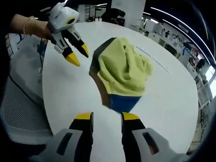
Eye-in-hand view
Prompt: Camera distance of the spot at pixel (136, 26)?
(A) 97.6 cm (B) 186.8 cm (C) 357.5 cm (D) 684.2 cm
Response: (B)

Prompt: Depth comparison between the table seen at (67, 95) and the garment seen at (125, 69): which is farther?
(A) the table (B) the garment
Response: (B)

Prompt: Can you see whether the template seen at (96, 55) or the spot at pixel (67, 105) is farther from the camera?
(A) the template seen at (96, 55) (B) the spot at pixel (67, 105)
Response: (A)

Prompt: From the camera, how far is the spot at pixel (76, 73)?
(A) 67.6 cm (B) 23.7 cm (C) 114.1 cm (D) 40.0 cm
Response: (B)

